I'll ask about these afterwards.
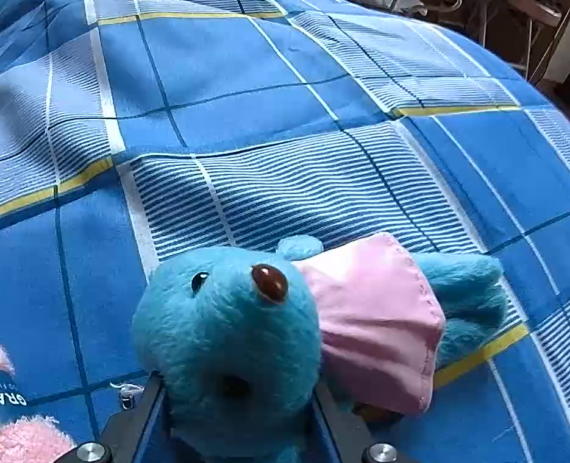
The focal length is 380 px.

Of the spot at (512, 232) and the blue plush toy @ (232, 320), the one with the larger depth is the spot at (512, 232).
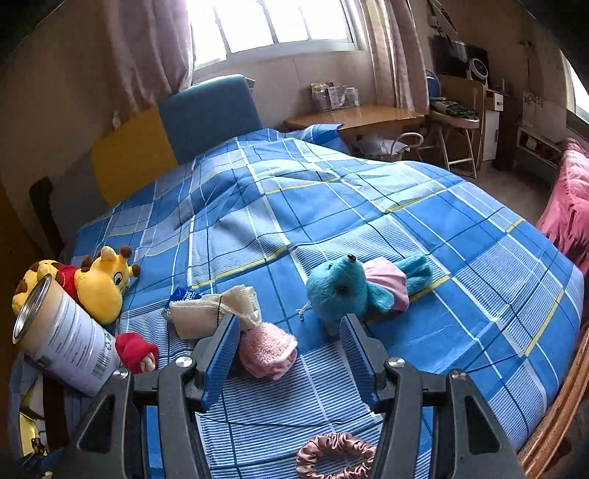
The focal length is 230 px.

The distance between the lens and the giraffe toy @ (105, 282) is 28 centimetres.
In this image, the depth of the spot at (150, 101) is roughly 70 centimetres.
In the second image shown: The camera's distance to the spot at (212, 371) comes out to 7 centimetres.
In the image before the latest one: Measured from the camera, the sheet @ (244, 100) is 23 centimetres away.
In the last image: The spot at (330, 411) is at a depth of 17 centimetres.
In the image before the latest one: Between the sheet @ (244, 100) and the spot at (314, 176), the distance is 8 centimetres.
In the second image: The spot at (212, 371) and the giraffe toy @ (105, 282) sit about 34 centimetres from each other.
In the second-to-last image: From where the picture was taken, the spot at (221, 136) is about 21 centimetres away.
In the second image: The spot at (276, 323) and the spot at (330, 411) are 12 centimetres apart.
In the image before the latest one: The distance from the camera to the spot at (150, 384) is 9 centimetres.
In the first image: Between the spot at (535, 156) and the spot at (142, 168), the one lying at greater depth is the spot at (535, 156).
